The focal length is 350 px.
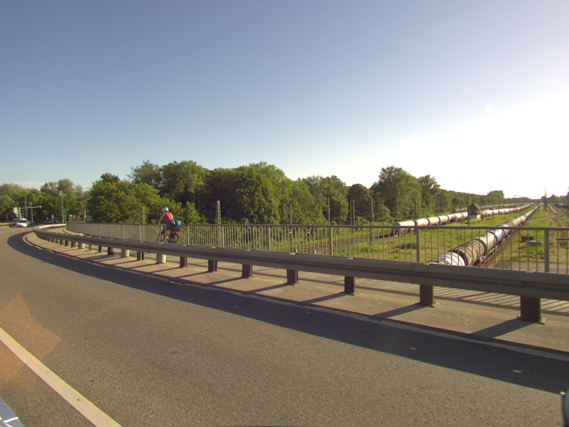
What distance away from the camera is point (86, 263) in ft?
40.0

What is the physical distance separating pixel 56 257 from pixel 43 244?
8423mm

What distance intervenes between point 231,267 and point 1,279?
5.99 m

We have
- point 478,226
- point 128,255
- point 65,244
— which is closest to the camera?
point 478,226

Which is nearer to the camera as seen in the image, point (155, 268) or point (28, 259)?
point (155, 268)

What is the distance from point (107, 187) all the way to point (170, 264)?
7607cm

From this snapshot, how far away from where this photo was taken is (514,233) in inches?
289

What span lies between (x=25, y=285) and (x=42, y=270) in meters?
2.99

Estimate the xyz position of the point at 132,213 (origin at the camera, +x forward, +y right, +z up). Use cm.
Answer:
(7302, -3233, -2)

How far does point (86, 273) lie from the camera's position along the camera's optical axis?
395 inches

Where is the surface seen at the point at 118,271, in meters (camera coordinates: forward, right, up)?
(10.18, -4.92, -1.67)

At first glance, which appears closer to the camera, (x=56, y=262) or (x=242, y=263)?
(x=242, y=263)

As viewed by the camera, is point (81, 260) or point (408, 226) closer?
point (408, 226)

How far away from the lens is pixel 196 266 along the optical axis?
10.1 metres

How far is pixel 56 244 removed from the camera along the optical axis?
65.4 feet

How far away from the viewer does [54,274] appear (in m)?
9.64

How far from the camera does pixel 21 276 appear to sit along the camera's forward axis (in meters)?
9.47

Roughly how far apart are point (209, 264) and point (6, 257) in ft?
34.2

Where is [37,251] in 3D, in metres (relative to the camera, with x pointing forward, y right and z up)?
(17.59, -12.79, -1.90)

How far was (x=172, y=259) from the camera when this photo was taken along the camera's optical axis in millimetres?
11768

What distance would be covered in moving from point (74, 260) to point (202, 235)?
16.3 ft

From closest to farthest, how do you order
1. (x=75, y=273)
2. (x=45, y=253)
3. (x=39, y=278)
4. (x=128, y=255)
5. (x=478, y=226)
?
(x=478, y=226) < (x=39, y=278) < (x=75, y=273) < (x=128, y=255) < (x=45, y=253)

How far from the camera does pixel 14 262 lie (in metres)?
12.8
